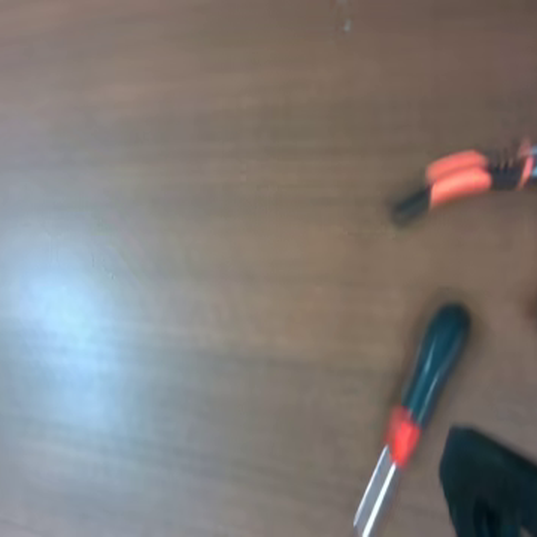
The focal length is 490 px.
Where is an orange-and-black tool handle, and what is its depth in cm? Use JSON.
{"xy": [446, 330], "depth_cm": 27.8}
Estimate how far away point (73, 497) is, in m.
0.332
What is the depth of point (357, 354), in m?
0.307
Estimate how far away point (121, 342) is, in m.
0.364
